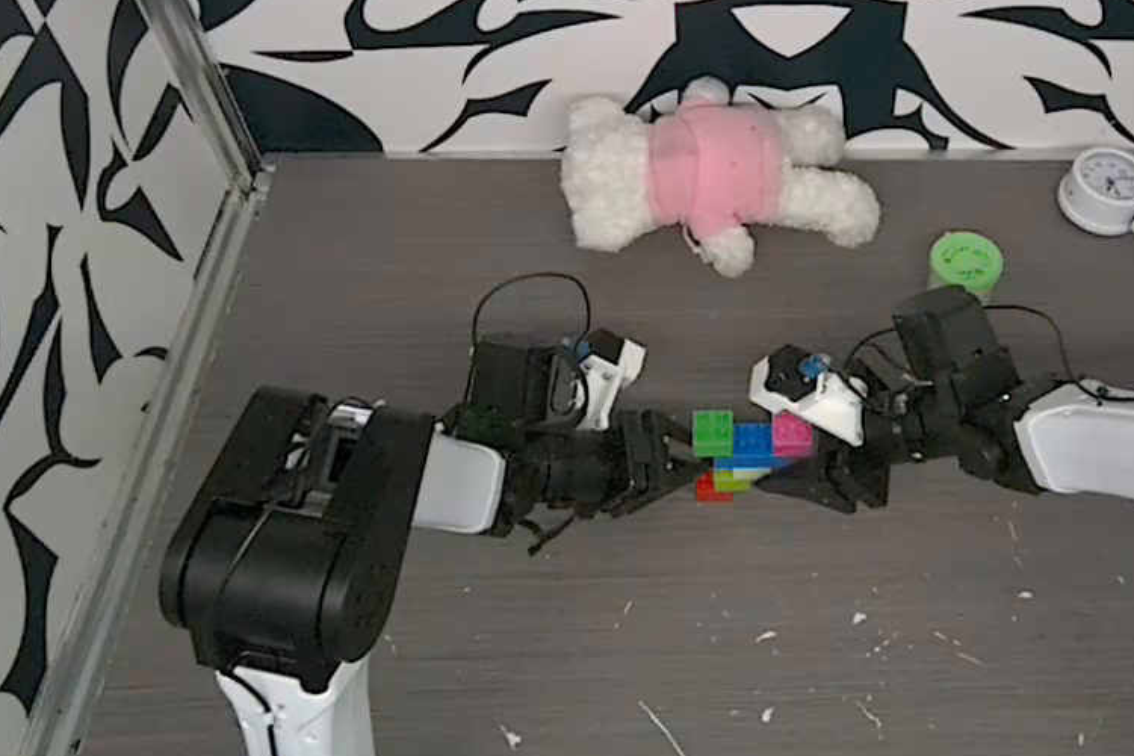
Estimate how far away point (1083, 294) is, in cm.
114.2
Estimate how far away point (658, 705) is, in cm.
86.9
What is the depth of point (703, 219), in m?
1.11
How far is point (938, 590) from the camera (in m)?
0.93
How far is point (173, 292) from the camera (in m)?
1.16
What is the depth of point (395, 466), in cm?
56.2
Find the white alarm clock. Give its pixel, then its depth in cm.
(1109, 189), 116.0 cm
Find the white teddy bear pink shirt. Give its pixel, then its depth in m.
(714, 165), 1.095 m
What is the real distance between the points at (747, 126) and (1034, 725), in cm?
58.4
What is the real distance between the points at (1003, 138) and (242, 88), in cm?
81.7
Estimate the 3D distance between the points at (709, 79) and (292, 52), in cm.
44.0
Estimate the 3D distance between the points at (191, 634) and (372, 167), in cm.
79.0
